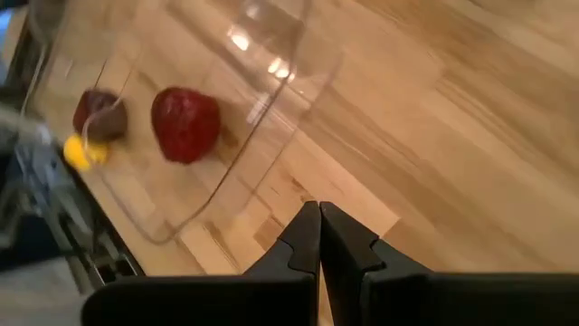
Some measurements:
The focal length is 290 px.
Prompt: right or left: where does the dark red fruit @ (x=185, y=119) have to go to get to the lemon?
a) right
b) left
Response: b

Prompt: Is the dark red fruit @ (x=185, y=119) too wide to be grasped by fingers that can open only to 1 inch?
a) No
b) Yes
Response: b

Prompt: If the dark red fruit @ (x=185, y=119) stays put, does the lemon need a nudge closer to the camera or farther from the camera to meet it?
a) closer
b) farther
Response: a

